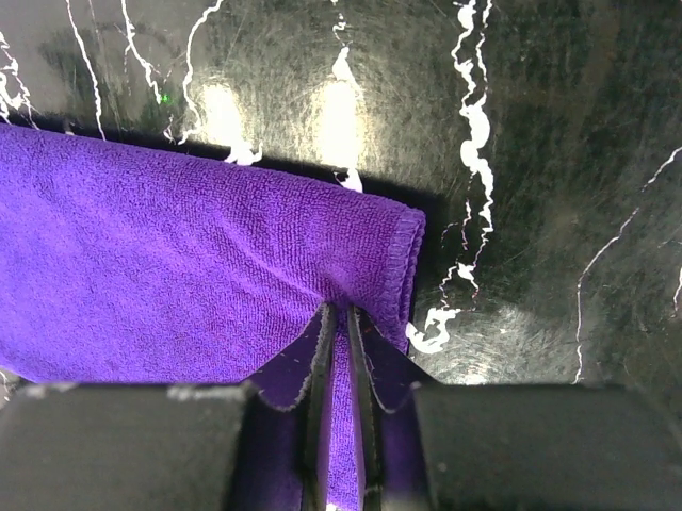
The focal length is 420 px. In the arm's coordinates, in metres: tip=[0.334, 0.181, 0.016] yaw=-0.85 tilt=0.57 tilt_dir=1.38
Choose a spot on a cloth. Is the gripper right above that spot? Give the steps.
Cloth: at (155, 266)
Where the gripper would land: (340, 314)
Gap right in the picture ≈ -0.075 m
Gap up in the picture ≈ 0.010 m
Picture right, in the arm's axes = (cos(yaw), sin(yaw)) = (cos(-0.85), sin(-0.85)) = (0.660, -0.751)
Picture up, in the arm's axes = (-sin(yaw), cos(yaw)) = (0.751, 0.660)
Move = gap right · picture right + gap up · picture up = -0.075 · (0.660, -0.751) + 0.010 · (0.751, 0.660) = (-0.042, 0.063) m
New position = tip + move = (0.334, 0.181) + (-0.042, 0.063) = (0.292, 0.244) m
Length of the move = √((-0.042)² + 0.063²) = 0.076 m
Lined up (within 0.02 m)? 0.076 ≥ 0.02, so no
